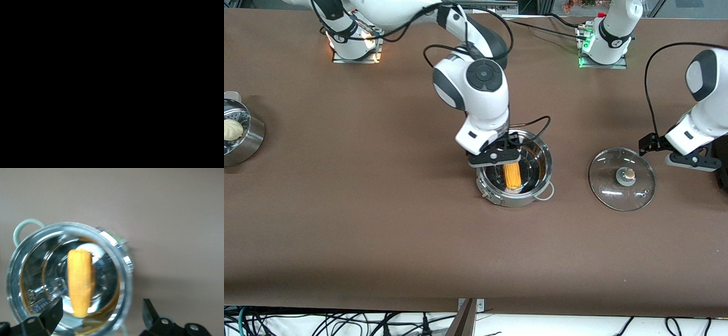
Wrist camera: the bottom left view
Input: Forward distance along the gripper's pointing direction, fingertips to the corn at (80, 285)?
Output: It's 11.5 cm.
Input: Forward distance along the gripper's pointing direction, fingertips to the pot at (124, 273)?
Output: It's 7.2 cm.
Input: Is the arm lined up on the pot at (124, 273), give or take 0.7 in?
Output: no
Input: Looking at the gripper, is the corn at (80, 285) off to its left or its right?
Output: From what I can see, left.
